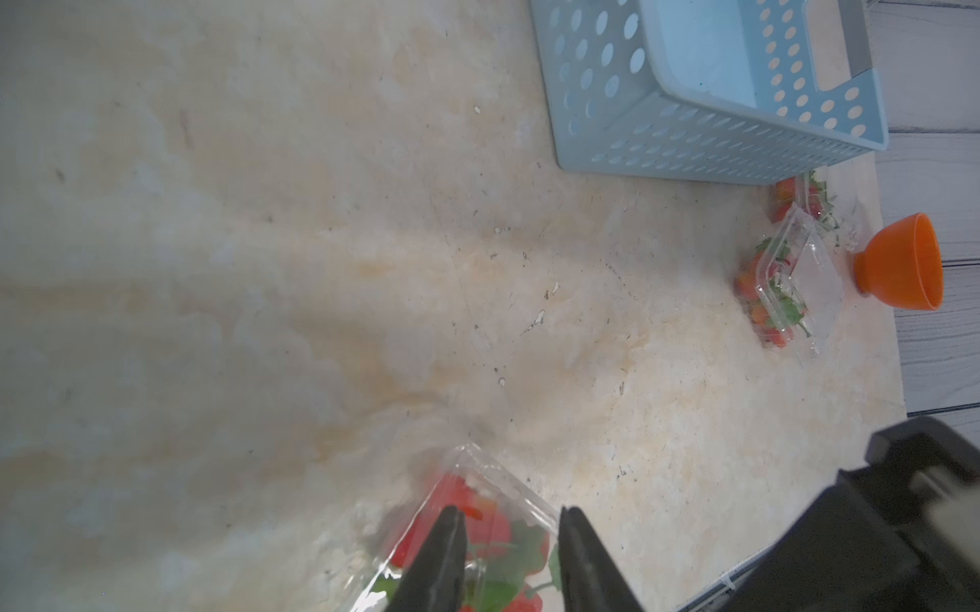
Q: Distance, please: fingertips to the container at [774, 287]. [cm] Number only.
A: 31.1
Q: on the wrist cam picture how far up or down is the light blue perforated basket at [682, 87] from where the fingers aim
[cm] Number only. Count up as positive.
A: 10.4
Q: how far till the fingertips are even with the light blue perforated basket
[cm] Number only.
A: 11.0
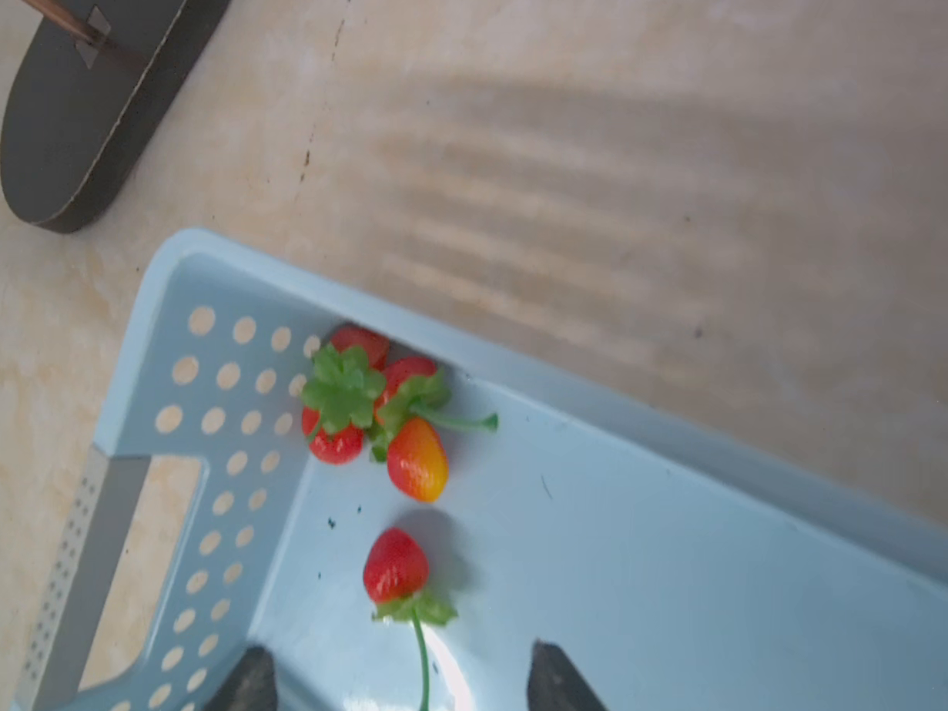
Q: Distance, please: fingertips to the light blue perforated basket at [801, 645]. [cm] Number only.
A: 10.4
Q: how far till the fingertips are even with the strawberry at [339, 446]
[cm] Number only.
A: 8.9
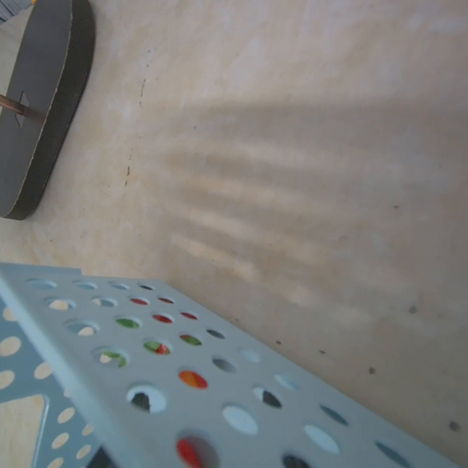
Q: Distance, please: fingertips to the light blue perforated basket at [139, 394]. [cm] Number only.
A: 4.9
